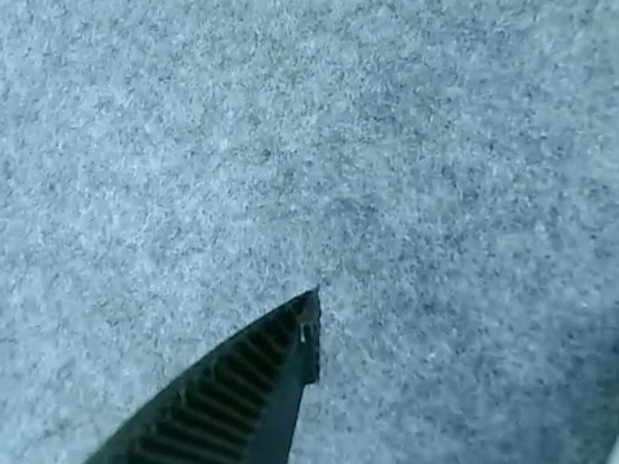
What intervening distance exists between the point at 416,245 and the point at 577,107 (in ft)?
0.16

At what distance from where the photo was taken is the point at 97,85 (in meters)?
0.20

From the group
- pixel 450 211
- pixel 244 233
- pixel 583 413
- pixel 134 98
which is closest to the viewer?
pixel 583 413

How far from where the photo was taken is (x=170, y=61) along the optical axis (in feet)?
0.62

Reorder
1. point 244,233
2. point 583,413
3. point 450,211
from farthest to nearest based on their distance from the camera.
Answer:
point 244,233 > point 450,211 > point 583,413

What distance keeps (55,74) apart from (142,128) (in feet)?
0.16

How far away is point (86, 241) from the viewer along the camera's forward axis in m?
0.18

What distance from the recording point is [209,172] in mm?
170

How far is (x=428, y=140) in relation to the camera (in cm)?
14.3

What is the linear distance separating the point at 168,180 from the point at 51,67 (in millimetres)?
74

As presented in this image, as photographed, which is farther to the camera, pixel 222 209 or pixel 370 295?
pixel 222 209

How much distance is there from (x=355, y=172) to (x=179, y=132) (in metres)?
0.06

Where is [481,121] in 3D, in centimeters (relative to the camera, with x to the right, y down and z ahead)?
(4.1, -2.6, 13.8)

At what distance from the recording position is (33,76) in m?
0.21

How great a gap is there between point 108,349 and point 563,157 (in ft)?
0.43

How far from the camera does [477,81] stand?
0.14 meters

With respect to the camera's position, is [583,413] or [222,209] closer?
[583,413]

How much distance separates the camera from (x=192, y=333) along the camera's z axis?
160mm

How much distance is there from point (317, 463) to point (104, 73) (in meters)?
0.14

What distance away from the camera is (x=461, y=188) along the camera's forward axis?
0.14 meters

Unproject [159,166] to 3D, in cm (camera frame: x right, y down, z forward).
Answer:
(-4.5, -2.0, 17.9)

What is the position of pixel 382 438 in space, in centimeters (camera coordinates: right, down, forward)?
(1.6, 4.6, 13.1)
